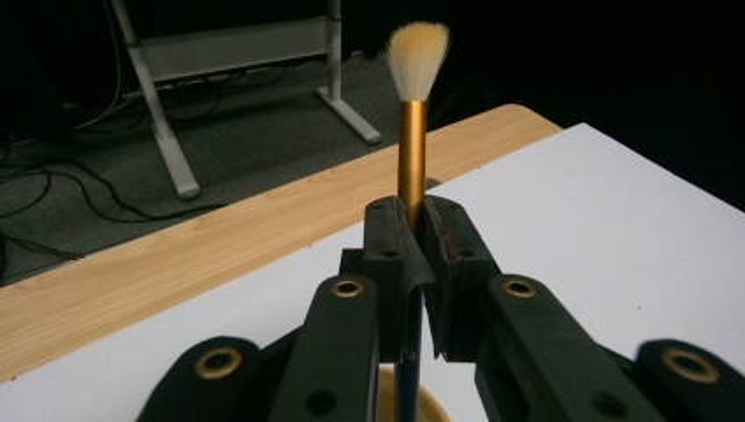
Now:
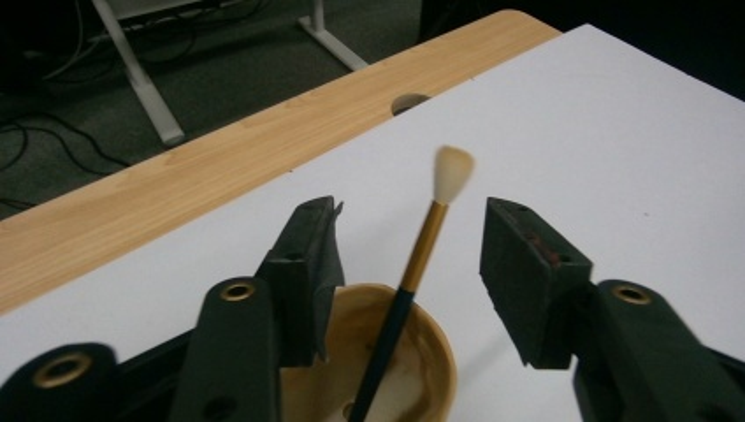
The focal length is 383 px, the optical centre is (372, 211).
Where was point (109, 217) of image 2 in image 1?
[138, 277]
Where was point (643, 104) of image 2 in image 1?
[636, 200]
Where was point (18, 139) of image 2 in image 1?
[42, 183]
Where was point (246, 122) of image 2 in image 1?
[271, 194]
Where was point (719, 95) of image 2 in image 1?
[705, 197]
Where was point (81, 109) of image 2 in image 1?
[105, 158]
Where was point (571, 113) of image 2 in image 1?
[570, 205]
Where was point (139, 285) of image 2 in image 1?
[162, 348]
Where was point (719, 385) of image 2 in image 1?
on the gripper
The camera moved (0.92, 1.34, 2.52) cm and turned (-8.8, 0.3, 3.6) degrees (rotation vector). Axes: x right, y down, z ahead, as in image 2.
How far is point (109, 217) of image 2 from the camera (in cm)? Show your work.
Match in image 1: (138, 277)
Lens distortion: small
With the camera's turn undone = (138, 277) rotated by (8.8, -0.3, -3.6) degrees = (142, 232)
Disparity in x = 142 - 109 = 33 px
Pixels from centre = 142 - 372 = -230 px
Depth = (focal length · move right - pixels from centre · move ahead) / disparity = (383 · 0.92 - (-230) · 2.52) / 33 = (352.36 - (-579.6)) / 33 = 931.96 / 33 = 28.2 cm
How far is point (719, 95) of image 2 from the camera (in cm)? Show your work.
Match in image 1: (705, 197)
Lens distortion: small
With the camera's turn undone = (705, 197) rotated by (8.8, -0.3, -3.6) degrees = (705, 116)
Disparity in y = 116 - 95 = 21 px
Pixels from centre = 116 - 211 = -95 px
Depth = (focal length · move down - pixels from centre · move ahead) / disparity = (383 · 1.34 - (-95) · 2.52) / 21 = (513.22 - (-239.4)) / 21 = 752.62 / 21 = 35.8 cm
